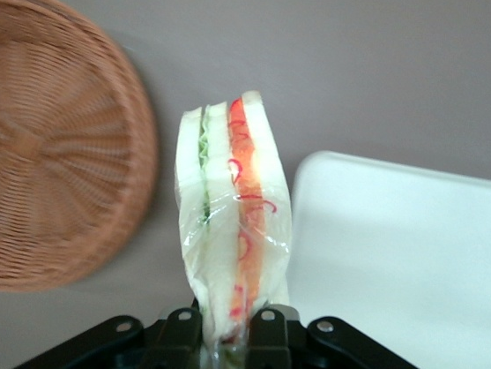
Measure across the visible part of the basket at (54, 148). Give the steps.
Actual size ~ 26.3 cm
Opposite edges: (68, 7), (68, 282)
Size in pixels = 282 - 7 = 275 px
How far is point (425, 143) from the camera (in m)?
0.387
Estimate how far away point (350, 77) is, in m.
0.378
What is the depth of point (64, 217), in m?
0.378
